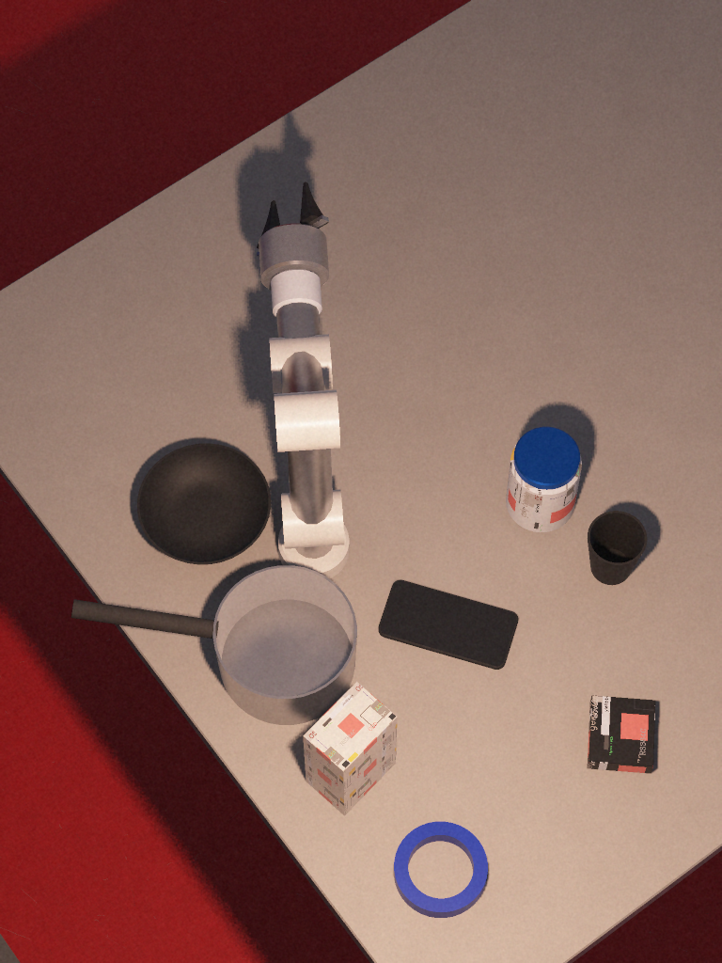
> How far from the pot at pixel (268, 640) is the phone at pixel (448, 624)?
Around 0.22 m.
> In this image, which is closer: the spot at pixel (54, 670) or the pot at pixel (268, 640)?
The pot at pixel (268, 640).
> How much distance separates the camera from the bowl at pixel (204, 503)?
Around 3.08 m.
> Depth of the phone at pixel (448, 624) from the viewer?
Around 3.00 m.
> Compute the depth of the jar at pixel (543, 480) in camera coordinates.
Around 2.94 m.
> Depth of the spot at pixel (563, 901) from the viewer?
Around 2.86 m.
